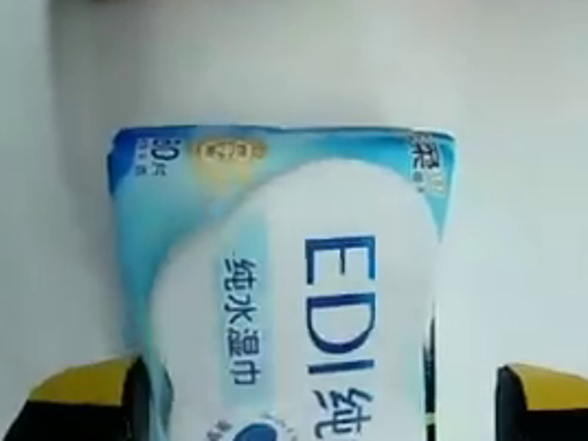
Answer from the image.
the spot at (490, 95) vs the spot at (126, 75) farther: The spot at (490, 95).
depth of the spot at (573, 128): 19.3 cm.
the spot at (235, 187) distance from viewpoint: 11.1 cm.
the spot at (163, 319) depth value: 10.7 cm.
depth at the spot at (187, 415): 11.1 cm.
range to the spot at (189, 222): 10.9 cm.
d(the spot at (189, 222), the spot at (235, 187)): 1.4 cm.
